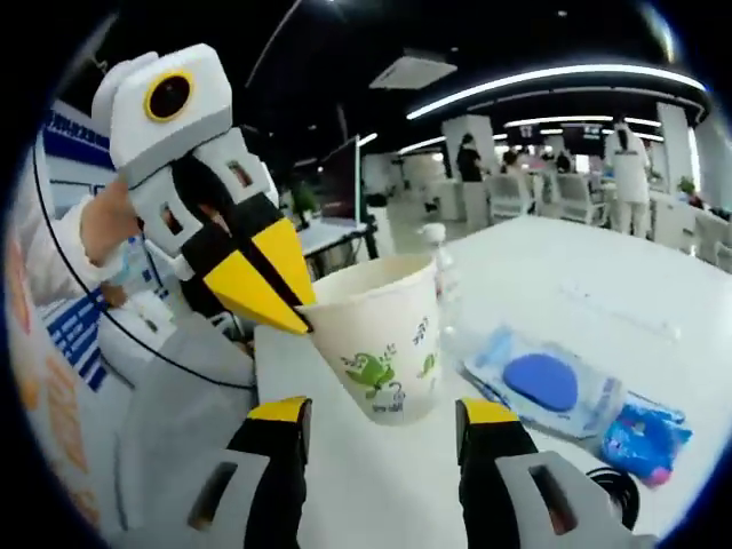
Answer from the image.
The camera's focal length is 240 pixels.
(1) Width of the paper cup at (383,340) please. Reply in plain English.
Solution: Roughly 5.7cm.
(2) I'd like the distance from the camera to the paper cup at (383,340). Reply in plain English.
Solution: 9.2cm.
